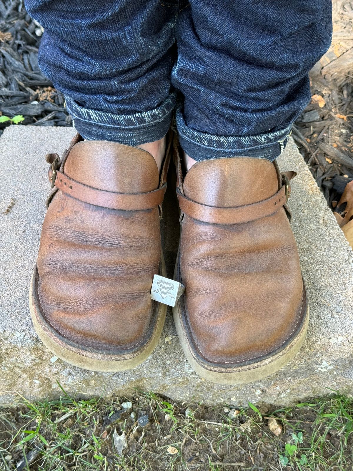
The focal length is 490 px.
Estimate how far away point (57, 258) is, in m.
0.417
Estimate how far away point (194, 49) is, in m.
0.375
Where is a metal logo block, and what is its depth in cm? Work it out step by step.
Position in the image: (166, 290)
Endpoints: (152, 285), (180, 295)
Apparent span = √((180 - 152)² + (295 - 285)²) = 30 px
Physical span ≈ 2.6 cm
Distance = focal length × physical span / apparent span = 490 × 2.6 / 30 = 42.5 cm
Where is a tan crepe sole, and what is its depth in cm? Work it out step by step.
Position in the image: (93, 354)
Endpoints: (36, 331), (153, 348)
Apparent span = √((153 - 36)² + (348 - 331)²) = 118 px
Physical span ≈ 9.7 cm
Distance = focal length × physical span / apparent span = 490 × 9.7 / 118 = 40.3 cm
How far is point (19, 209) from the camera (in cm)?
53.8
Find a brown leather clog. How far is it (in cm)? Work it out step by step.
Position in the image: (101, 257)
Endpoints: (93, 370), (107, 142)
Apparent span = √((107 - 93)² + (370 - 142)²) = 228 px
Physical span ≈ 19.1 cm
Distance = focal length × physical span / apparent span = 490 × 19.1 / 228 = 41.0 cm
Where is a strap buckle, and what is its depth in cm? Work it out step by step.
Position in the image: (54, 166)
Endpoints: (53, 153), (53, 187)
Apparent span = 187 - 153 = 34 px
Physical span ≈ 3.1 cm
Distance = focal length × physical span / apparent span = 490 × 3.1 / 34 = 44.7 cm
